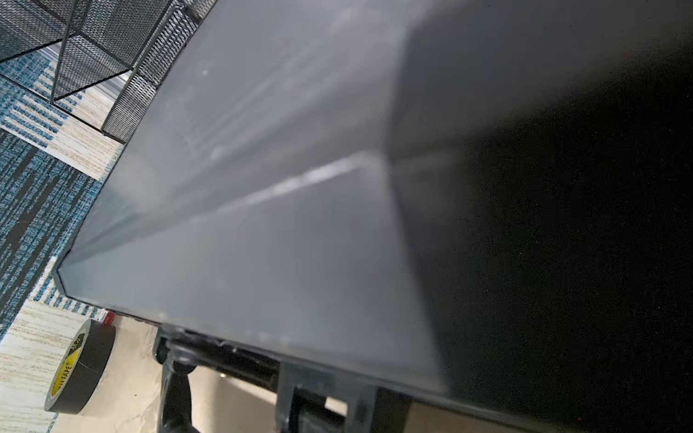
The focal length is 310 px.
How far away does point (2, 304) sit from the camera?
41.2cm

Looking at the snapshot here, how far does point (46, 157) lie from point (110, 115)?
12.1cm

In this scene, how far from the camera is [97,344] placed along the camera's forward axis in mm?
334

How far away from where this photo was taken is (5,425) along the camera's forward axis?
400 mm

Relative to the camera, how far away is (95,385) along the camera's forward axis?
1.052ft

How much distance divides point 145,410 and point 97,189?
18.04 inches

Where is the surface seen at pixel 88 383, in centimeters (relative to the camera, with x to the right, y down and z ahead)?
(-30.1, 18.1, 32.1)

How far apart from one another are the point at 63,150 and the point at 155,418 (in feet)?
1.671

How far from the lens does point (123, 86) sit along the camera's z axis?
0.531 meters

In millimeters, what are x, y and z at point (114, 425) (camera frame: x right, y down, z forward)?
(-210, 176, 249)

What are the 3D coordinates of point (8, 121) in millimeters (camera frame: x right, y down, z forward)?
(-533, -141, 444)

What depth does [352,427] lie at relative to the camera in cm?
6.7

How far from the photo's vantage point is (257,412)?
0.489 ft

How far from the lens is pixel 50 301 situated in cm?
45.3

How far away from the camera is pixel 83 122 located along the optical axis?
518mm

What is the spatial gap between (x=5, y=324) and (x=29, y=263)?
89 millimetres

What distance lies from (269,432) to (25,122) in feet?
2.058
